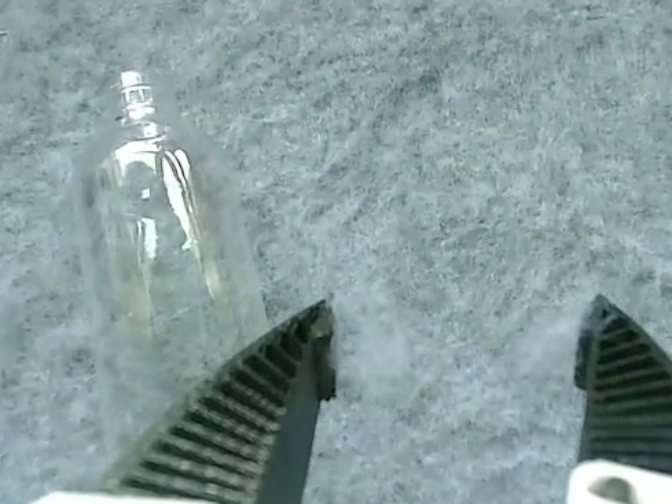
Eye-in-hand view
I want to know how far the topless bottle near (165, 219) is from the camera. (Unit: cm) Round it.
19 centimetres

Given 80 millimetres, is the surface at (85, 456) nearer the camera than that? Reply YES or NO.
NO

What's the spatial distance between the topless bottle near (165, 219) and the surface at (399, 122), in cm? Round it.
8 centimetres

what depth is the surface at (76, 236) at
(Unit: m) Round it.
0.19 metres

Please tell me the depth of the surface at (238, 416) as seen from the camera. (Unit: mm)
101 millimetres

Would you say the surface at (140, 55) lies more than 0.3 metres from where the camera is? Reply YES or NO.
NO

